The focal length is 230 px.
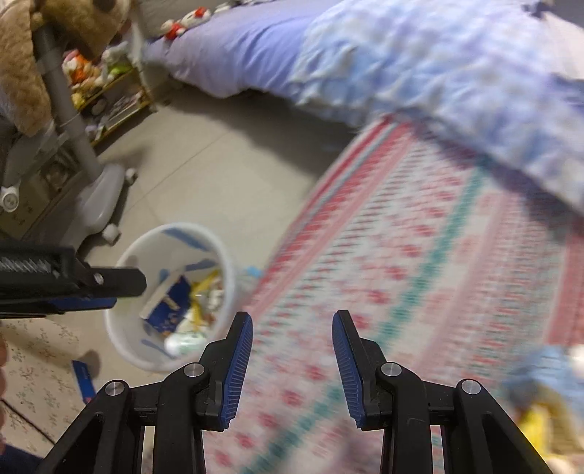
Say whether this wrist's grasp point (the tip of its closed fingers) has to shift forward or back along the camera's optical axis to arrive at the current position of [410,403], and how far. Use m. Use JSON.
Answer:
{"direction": "back", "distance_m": 0.076}

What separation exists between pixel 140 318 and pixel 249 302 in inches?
7.35

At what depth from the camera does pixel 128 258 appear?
29.5 cm

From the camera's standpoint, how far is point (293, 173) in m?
0.752

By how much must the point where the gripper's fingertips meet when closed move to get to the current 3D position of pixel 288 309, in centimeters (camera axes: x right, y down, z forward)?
(-0.3, 2.4, 8.9)

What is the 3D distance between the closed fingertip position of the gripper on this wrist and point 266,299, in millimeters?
103

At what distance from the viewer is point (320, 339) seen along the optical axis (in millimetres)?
198

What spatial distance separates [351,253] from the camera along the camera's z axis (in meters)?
0.234

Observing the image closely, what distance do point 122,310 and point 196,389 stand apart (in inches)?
11.11

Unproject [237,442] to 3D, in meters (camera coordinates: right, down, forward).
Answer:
(-0.045, 0.169, 0.159)

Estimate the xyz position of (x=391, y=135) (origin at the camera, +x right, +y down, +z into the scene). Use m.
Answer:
(0.140, -0.147, 0.309)

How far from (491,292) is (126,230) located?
0.986 meters

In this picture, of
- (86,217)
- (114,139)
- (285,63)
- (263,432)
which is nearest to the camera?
(263,432)

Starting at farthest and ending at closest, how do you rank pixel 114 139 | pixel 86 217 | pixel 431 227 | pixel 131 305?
pixel 114 139 → pixel 86 217 → pixel 131 305 → pixel 431 227

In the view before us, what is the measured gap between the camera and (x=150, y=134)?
1.119 meters

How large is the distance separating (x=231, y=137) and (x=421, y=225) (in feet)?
2.931

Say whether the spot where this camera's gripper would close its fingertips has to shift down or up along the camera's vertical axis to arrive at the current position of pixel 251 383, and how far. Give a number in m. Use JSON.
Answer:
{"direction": "down", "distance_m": 0.084}

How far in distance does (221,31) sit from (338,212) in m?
0.668

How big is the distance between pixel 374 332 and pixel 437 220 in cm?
13.5

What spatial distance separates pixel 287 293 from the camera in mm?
227

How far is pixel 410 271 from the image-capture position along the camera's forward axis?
0.211m

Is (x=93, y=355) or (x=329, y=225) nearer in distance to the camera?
(x=329, y=225)

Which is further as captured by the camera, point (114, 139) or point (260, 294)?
point (114, 139)

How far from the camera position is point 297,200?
68.9cm

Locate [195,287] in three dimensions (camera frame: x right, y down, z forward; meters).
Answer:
(-0.148, 0.072, 0.368)

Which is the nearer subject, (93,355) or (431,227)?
(431,227)

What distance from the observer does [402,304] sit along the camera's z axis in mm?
197
